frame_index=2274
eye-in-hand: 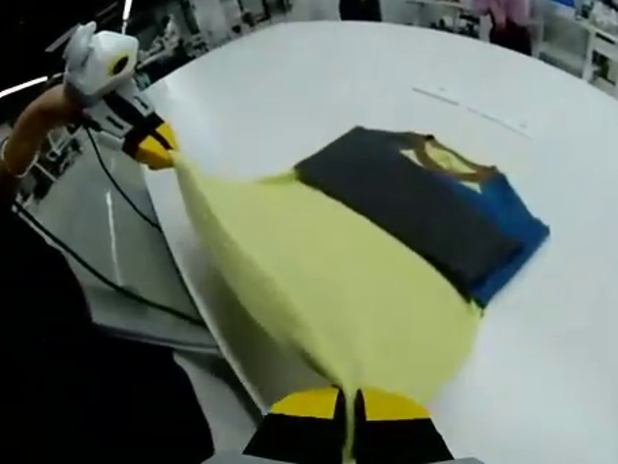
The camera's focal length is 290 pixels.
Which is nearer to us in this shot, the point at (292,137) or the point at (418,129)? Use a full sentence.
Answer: Between the point at (292,137) and the point at (418,129), the one closer to the camera is the point at (418,129).
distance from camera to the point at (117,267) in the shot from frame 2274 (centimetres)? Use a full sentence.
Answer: Measured from the camera, the point at (117,267) in the shot from frame 2274 is 29.2 centimetres away.
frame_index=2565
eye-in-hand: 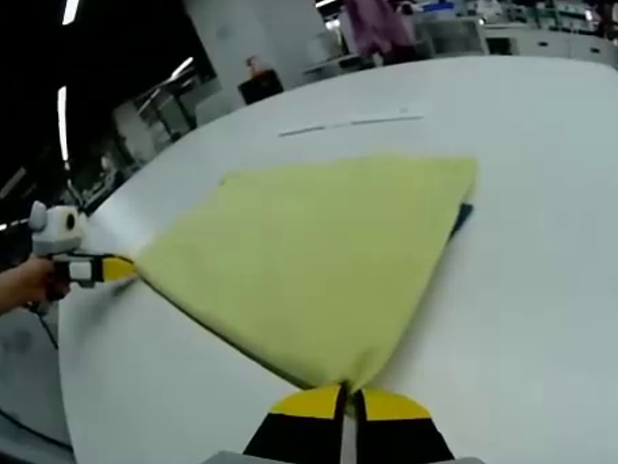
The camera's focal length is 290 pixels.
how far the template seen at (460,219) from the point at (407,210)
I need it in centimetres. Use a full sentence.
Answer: The vector from the template seen at (460,219) to the point at (407,210) has a length of 3.7 centimetres.
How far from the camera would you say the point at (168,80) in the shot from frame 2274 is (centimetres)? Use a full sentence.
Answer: The depth of the point at (168,80) in the shot from frame 2274 is 132.5 centimetres.
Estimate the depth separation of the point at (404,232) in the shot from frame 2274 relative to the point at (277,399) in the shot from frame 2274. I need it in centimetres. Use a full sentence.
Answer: The camera's distance to the point at (404,232) in the shot from frame 2274 is greater than its distance to the point at (277,399) in the shot from frame 2274 by 7.3 centimetres.
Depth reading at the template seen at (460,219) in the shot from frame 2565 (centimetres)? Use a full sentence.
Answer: The template seen at (460,219) in the shot from frame 2565 sits 17.0 centimetres from the camera.
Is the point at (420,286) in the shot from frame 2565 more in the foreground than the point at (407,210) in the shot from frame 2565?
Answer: Yes.
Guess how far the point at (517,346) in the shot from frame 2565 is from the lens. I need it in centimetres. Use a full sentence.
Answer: The depth of the point at (517,346) in the shot from frame 2565 is 9.4 centimetres.
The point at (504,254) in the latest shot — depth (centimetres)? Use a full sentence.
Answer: The range from the camera to the point at (504,254) in the latest shot is 13.3 centimetres.
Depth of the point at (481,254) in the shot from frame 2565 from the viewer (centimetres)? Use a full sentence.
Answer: The point at (481,254) in the shot from frame 2565 sits 14.1 centimetres from the camera.
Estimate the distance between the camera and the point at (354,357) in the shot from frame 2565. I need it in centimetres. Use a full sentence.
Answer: From where the picture was taken, the point at (354,357) in the shot from frame 2565 is about 12.1 centimetres away.
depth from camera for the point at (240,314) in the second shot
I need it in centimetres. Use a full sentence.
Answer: The point at (240,314) in the second shot sits 17.9 centimetres from the camera.
